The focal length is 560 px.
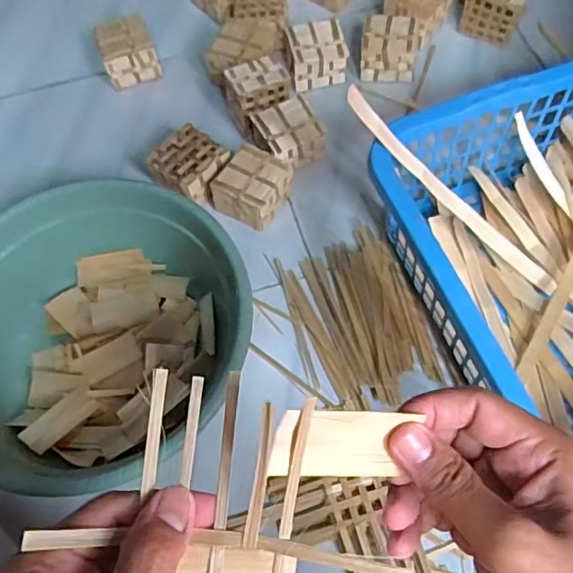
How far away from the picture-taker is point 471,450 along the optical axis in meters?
0.267

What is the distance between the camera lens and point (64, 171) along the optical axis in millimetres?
725

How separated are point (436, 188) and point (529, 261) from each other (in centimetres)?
14.1

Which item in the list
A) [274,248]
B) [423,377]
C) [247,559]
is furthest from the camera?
[274,248]

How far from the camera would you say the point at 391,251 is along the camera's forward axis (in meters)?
0.639

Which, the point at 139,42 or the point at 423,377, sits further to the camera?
the point at 139,42

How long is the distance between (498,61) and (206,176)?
0.438 m

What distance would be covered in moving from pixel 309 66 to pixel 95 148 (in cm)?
29.8

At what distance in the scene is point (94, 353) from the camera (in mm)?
584

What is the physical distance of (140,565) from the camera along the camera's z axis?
0.209 metres

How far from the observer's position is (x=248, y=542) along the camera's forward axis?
0.780 ft

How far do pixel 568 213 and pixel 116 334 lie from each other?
1.650ft

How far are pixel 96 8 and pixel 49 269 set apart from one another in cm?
44.1

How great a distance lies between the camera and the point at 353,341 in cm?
59.8

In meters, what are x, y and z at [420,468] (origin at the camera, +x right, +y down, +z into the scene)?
(0.058, 0.079, 0.245)

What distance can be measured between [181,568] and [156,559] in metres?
0.027

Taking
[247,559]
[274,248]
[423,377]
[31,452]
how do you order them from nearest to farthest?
[247,559] → [31,452] → [423,377] → [274,248]

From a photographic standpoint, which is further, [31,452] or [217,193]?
[217,193]

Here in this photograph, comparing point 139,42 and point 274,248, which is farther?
point 139,42

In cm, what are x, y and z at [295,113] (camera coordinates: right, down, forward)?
(1.1, -20.7, 67.6)

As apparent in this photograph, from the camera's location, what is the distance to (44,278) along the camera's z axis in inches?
23.68

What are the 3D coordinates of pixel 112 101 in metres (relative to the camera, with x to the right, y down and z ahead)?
(-0.236, -0.250, 0.762)

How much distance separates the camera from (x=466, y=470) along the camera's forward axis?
243 mm
